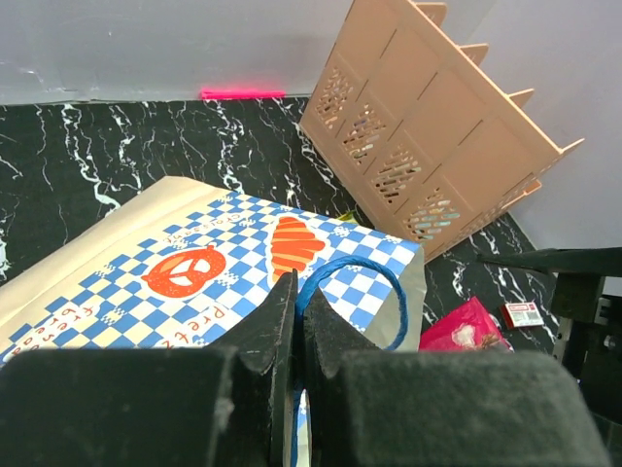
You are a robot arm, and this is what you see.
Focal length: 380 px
(1) Does point column 227, row 94 lie farther from the camera than point column 40, row 66?
Solution: yes
(2) Please compute the straight-line distance between point column 396, row 195 and point column 40, row 66. Answer in cm.
Solution: 51.6
(3) Which has more distance from the camera: point column 609, row 118 or point column 377, row 106?
Solution: point column 609, row 118
